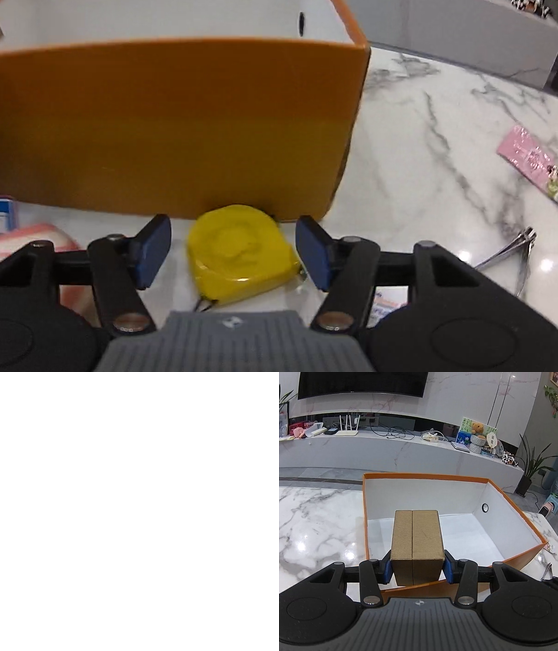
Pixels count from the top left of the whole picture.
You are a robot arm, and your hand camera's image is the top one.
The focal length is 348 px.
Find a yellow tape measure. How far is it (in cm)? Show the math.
Position in the image: (237, 257)
Endpoints: (188, 269), (283, 234)
Size in pixels = √((283 - 188)² + (269 - 234)²) = 101 px
True size ≈ 4.7 cm
Depth = focal length · true size / size in pixels = 348 · 4.7 / 101 = 16.2 cm
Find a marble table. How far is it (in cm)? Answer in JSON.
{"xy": [447, 161], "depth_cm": 23.6}
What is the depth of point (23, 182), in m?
0.192
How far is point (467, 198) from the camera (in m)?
0.208
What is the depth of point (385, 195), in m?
0.215
